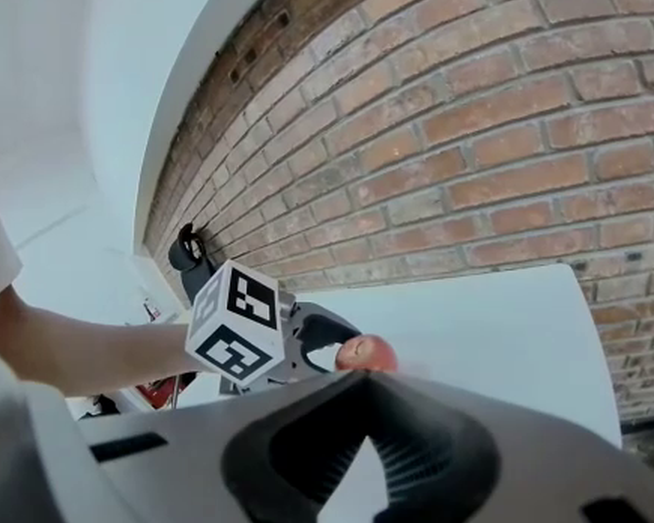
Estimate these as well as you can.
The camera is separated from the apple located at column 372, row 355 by 248mm.
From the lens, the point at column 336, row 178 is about 455mm away.
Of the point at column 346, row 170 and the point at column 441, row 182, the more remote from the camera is the point at column 346, row 170.
